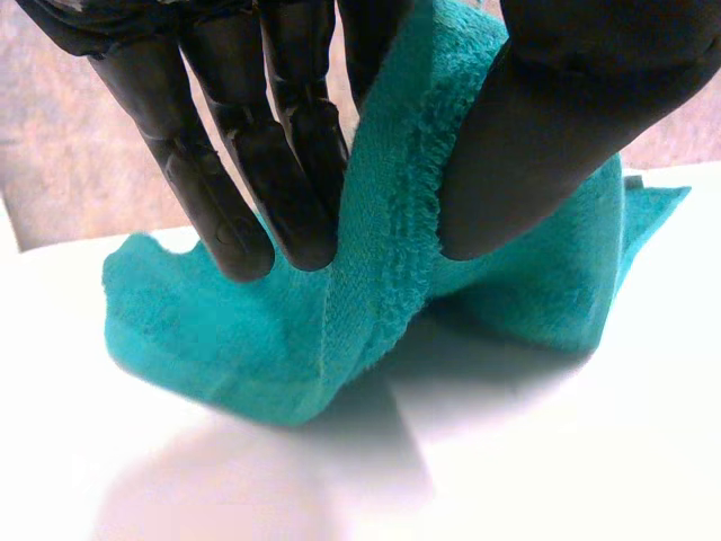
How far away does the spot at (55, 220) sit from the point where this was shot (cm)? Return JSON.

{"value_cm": 59.4}

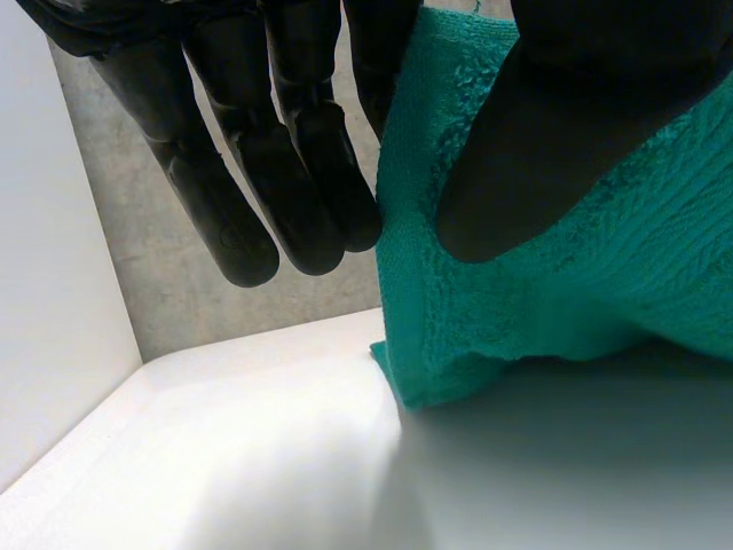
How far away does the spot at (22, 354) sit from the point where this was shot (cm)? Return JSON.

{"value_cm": 40.4}

